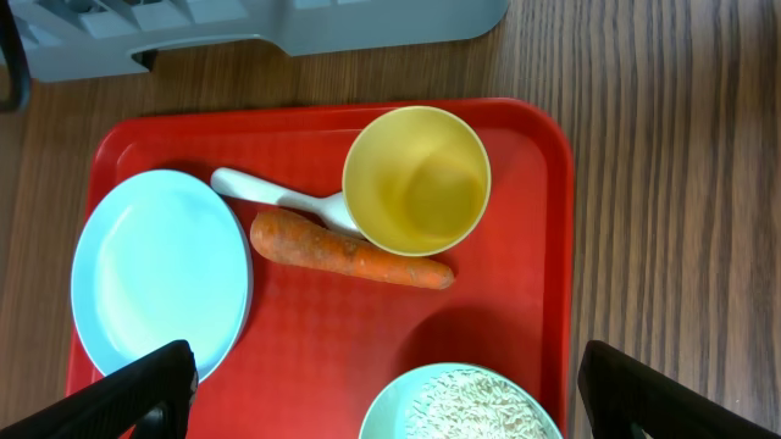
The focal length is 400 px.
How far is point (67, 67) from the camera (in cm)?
38.0
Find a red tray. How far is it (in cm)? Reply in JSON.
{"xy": [339, 331], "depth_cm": 29.3}
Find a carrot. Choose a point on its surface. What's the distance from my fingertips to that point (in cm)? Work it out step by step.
Where the fingertips would meet: at (387, 361), depth ≈ 9.5 cm
Carrot: at (291, 242), depth ≈ 26.9 cm
Forward = object depth − fingertip depth = 26.9 − 9.5 = 17.4 cm
Right of the fingertips ≈ -6.7 cm
Down from the fingertips ≈ -1.9 cm
Distance = √(forward² + right² + down²) = √(17.4² + (-6.7)² + (-1.9)²) = 18.7 cm
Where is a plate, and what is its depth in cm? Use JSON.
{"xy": [161, 274], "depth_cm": 33.9}
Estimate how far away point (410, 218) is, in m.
0.26
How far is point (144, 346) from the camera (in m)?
0.34
